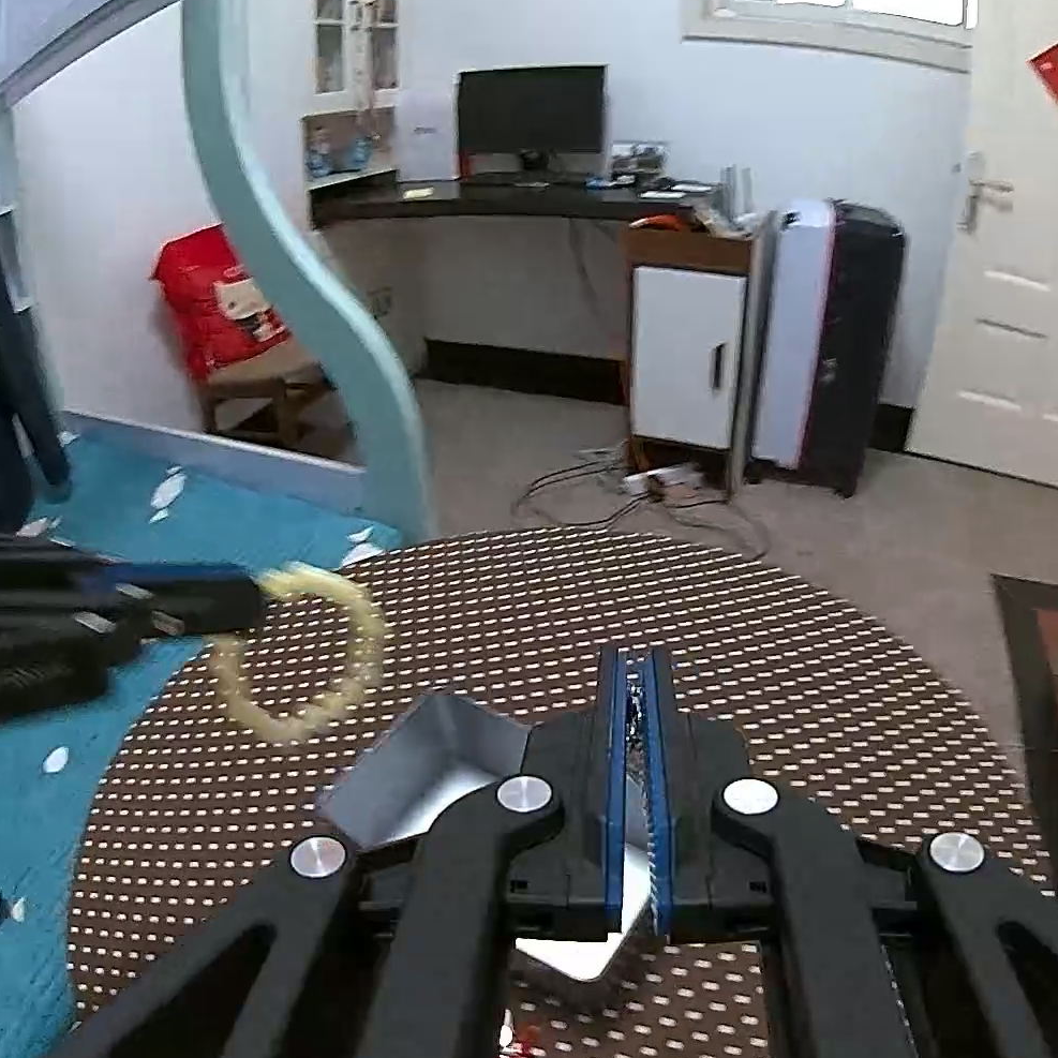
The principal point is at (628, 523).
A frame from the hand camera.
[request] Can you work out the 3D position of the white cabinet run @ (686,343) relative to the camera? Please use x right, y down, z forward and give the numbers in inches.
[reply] (5.7, -15.7, 63.5)
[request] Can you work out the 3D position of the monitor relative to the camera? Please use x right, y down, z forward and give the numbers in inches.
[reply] (-11.6, -49.8, 73.0)
